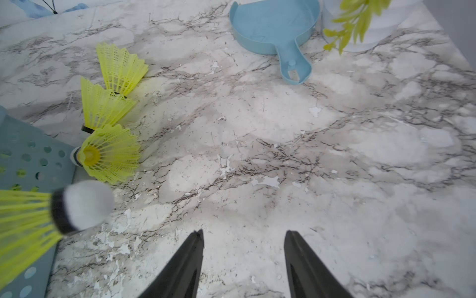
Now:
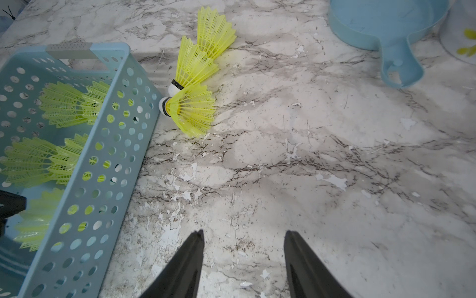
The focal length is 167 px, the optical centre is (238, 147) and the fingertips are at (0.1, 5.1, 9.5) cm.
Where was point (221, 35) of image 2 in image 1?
[129, 67]
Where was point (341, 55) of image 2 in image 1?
[251, 63]
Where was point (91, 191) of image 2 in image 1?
out of view
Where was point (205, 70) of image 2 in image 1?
[118, 107]
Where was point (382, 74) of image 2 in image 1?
[282, 75]
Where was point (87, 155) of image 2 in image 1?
out of view
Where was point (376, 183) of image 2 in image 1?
[303, 171]
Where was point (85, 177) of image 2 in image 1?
out of view
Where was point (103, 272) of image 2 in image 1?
out of view
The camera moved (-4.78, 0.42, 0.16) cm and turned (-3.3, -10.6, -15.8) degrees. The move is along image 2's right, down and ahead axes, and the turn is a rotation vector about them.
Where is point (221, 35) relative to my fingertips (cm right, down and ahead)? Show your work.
In image 1: (129, 67)
Lens distortion: small
Without the rotation = (129, 67) rotated by (3.3, 10.6, 15.8) degrees = (190, 41)
Shift in x = 190 - 221 = -31 px
Pixels from centre = 190 - 238 = -48 px
Depth = (focal length * move right - pixels from centre * move ahead) / shift = (167 * (-4.78) - (-48) * 0.16) / (-31) = (-798.26 - (-7.68)) / (-31) = -790.58 / (-31) = 25.5 cm
Right of the camera ~ -2.6 cm
Down from the camera ~ -16.0 cm
Offset = (right, down, depth) - fingertips = (-2.6, -16.0, 25.5) - (0.1, 5.1, 9.5) = (-2.7, -21.1, 16.0) cm
Between the fingers? no
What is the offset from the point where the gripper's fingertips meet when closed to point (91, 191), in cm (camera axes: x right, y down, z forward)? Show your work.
In image 1: out of view, so can't triangulate
Depth ~ 16.7 cm
Right of the camera ~ -14.8 cm
Down from the camera ~ 4.0 cm
Offset = (right, down, depth) - fingertips = (-14.8, 4.0, 16.7) - (0.1, 5.1, 9.5) = (-14.9, -1.1, 7.2) cm
Between the fingers? no
